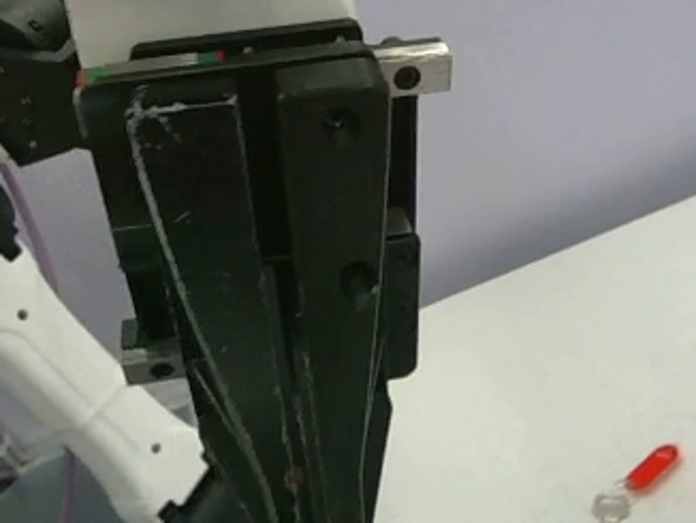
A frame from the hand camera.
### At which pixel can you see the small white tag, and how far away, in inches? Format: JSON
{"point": null, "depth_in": null}

